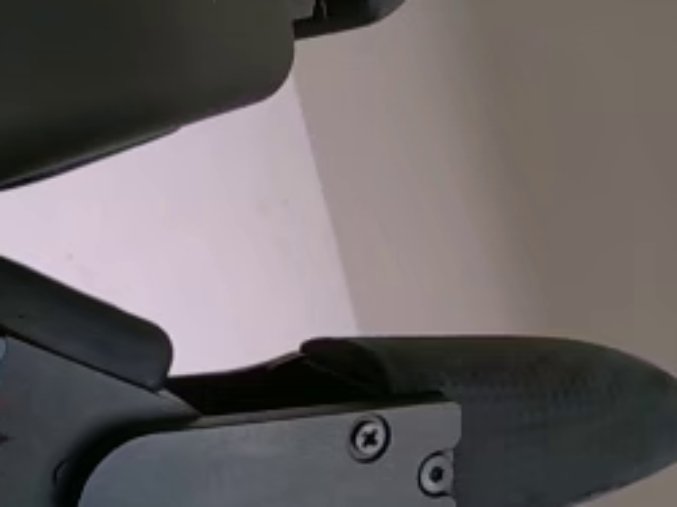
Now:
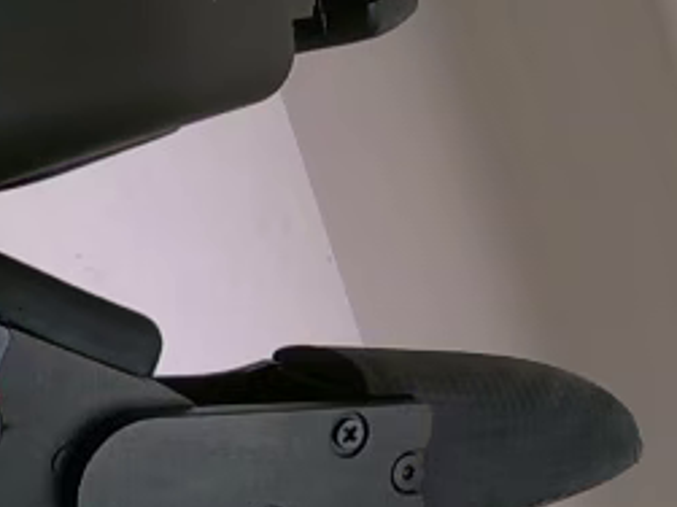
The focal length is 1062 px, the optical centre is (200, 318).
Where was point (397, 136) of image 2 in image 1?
[402, 119]
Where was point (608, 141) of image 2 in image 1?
[615, 140]
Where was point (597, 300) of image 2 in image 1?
[591, 299]
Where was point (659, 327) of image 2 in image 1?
[651, 330]
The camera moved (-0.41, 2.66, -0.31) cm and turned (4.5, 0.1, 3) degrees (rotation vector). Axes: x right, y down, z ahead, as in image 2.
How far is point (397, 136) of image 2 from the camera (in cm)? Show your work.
In image 1: (402, 119)
Lens distortion: small
With the camera's turn undone = (402, 119) rotated by (-4.5, -0.1, -3) degrees = (389, 194)
Parallax in y = 194 - 136 = 58 px
Pixels from centre = 194 - 318 = -124 px
Depth = (focal length * move down - pixels from centre * move ahead) / parallax = (1062 * 2.66 - (-124) * (-0.31)) / 58 = (2824.92 - 38.44) / 58 = 2786.48 / 58 = 48.0 cm
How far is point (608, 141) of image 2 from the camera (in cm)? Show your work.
In image 1: (615, 140)
Lens distortion: small
With the camera's turn undone = (615, 140) rotated by (-4.5, -0.1, -3) degrees = (601, 204)
Parallax in y = 204 - 141 = 63 px
Pixels from centre = 204 - 318 = -114 px
Depth = (focal length * move down - pixels from centre * move ahead) / parallax = (1062 * 2.66 - (-114) * (-0.31)) / 63 = (2824.92 - 35.34) / 63 = 2789.58 / 63 = 44.3 cm
